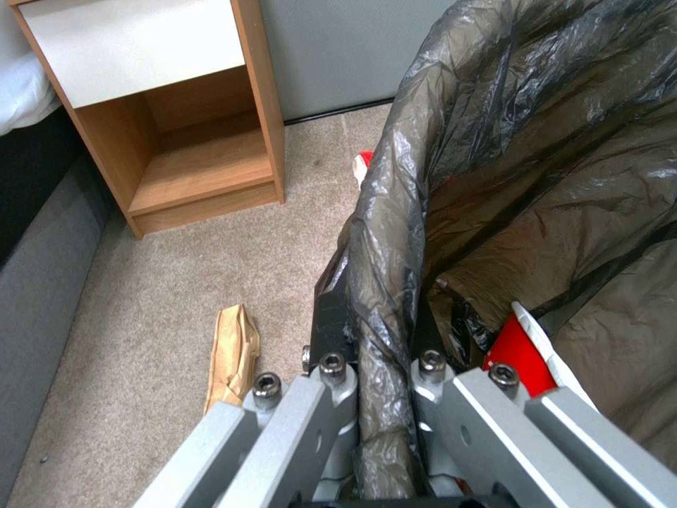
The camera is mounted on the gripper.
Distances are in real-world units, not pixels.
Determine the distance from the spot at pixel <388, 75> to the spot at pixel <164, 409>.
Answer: 876 mm
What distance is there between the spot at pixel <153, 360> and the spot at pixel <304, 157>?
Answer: 541 mm
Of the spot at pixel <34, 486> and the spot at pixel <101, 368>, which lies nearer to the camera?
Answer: the spot at pixel <34, 486>
